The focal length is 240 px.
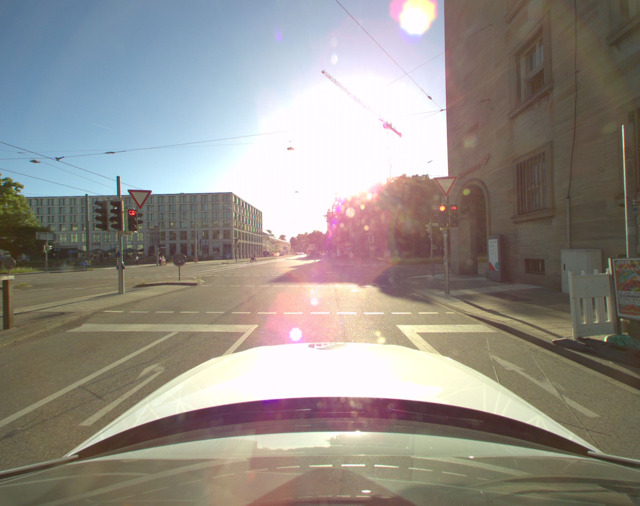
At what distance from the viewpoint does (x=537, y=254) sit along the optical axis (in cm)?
848

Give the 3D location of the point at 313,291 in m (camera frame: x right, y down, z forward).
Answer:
(-0.44, 1.62, 9.82)

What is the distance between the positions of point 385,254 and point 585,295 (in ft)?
144

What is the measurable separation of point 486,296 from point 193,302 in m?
9.36

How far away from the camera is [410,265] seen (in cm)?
2338

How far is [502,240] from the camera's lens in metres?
9.75

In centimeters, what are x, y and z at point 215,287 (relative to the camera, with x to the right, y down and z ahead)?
(-490, 161, 1077)

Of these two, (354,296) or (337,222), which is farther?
(337,222)

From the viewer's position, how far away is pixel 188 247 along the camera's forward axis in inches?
3008

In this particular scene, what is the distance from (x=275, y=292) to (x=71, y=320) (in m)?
5.60

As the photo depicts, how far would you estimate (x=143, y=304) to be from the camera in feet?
24.1

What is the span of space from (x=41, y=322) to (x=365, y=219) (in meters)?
41.4

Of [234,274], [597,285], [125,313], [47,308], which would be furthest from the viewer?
[234,274]

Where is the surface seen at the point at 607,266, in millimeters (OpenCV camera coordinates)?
(4297, 225, 3637)

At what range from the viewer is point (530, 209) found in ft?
28.8

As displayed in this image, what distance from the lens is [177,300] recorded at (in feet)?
26.0

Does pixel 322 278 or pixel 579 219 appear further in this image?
pixel 322 278

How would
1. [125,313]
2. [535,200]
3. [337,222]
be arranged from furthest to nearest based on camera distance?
1. [337,222]
2. [535,200]
3. [125,313]

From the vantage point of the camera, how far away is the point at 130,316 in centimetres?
595

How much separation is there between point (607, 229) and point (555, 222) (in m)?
1.49

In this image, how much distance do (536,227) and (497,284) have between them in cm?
240

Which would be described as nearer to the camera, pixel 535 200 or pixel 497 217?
pixel 535 200

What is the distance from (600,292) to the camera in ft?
12.1
